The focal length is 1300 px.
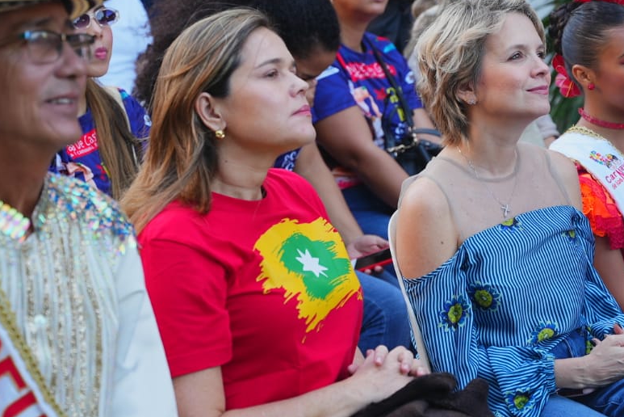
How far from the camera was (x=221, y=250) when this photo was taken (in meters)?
2.66

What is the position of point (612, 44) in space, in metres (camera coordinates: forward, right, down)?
(3.91, 0.91, -0.50)

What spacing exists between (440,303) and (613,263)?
0.79 metres

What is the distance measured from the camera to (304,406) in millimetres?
2587

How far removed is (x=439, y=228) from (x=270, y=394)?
76 cm

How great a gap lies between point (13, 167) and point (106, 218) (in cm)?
20

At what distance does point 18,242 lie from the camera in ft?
6.91

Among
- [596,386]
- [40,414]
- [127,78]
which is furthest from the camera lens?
[127,78]

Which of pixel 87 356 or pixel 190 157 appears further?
pixel 190 157

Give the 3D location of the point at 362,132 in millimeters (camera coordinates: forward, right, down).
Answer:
(4485, 176, -264)

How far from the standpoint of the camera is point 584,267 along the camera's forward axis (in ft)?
11.1

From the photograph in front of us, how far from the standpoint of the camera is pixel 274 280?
8.85 feet

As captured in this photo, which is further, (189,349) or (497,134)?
(497,134)

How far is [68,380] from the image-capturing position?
2.12m

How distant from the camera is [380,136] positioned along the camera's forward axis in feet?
15.4

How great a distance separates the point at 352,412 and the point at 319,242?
1.35 feet

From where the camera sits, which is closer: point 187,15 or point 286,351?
point 286,351

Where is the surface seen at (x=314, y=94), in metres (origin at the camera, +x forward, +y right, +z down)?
(4.46, 0.01, -0.39)

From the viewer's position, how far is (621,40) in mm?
3896

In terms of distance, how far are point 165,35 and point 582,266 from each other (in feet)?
4.41

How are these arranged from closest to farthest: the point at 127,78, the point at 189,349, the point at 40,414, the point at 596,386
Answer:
the point at 40,414 < the point at 189,349 < the point at 596,386 < the point at 127,78

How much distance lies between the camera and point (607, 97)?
12.9ft

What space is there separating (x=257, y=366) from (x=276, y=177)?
500 millimetres
